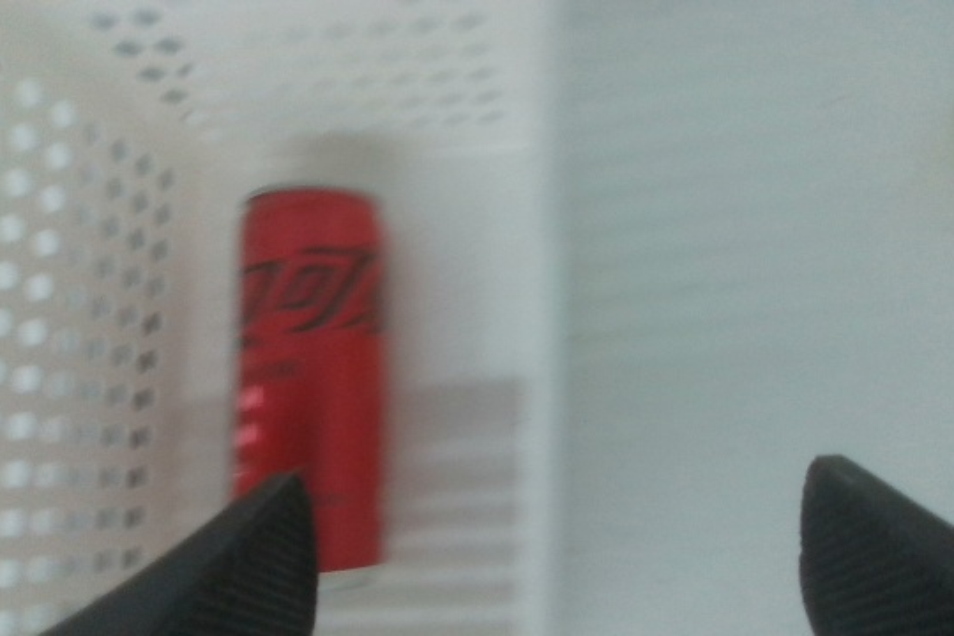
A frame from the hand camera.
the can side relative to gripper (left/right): left
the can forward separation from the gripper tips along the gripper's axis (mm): 145
